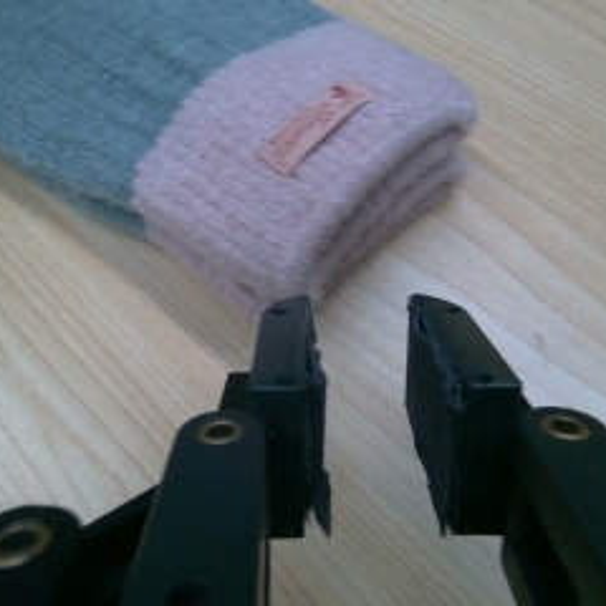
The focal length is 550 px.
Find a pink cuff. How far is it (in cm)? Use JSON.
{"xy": [311, 140], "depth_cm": 12.9}
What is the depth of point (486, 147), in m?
0.175
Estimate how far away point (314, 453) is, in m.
0.079
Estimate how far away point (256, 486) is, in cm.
6.0
